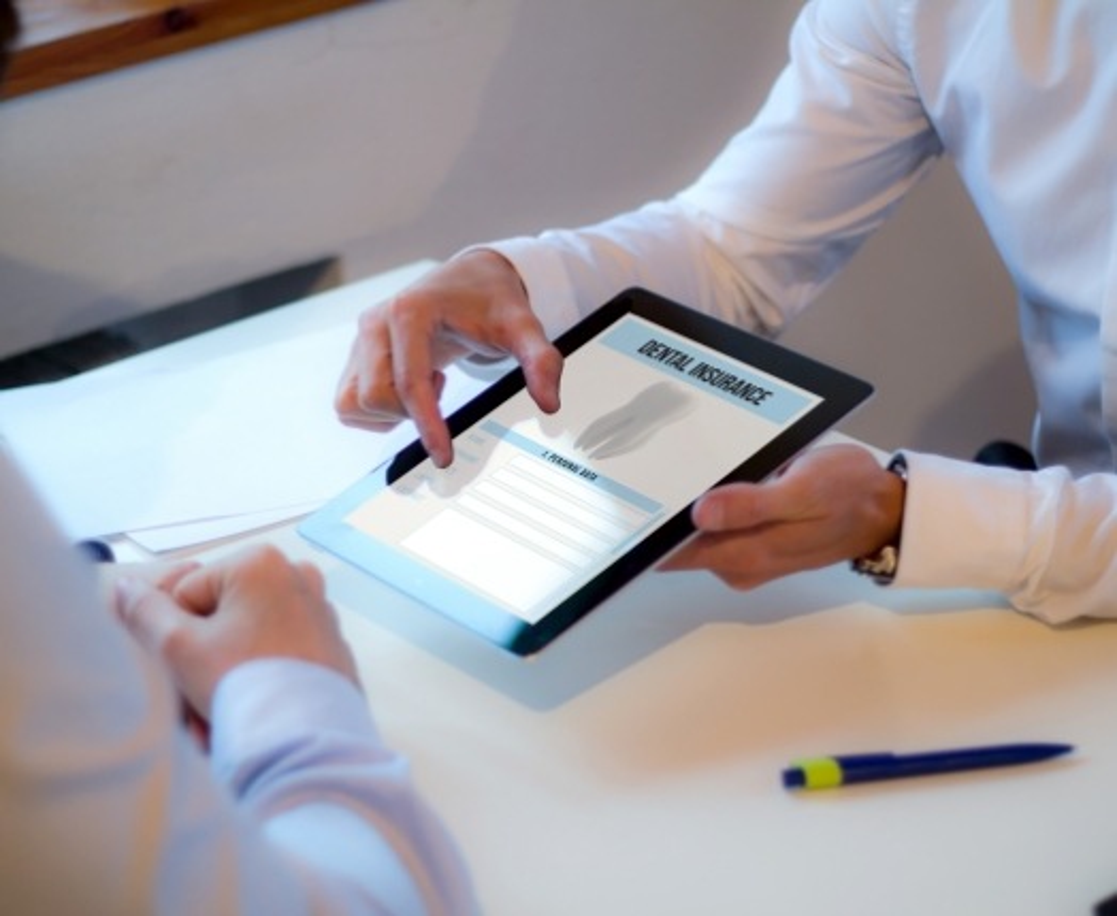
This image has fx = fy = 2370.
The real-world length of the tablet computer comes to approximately 24.6cm.
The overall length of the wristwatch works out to 6.5cm.
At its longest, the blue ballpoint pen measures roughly 13.5cm.
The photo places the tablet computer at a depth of 119.3cm.
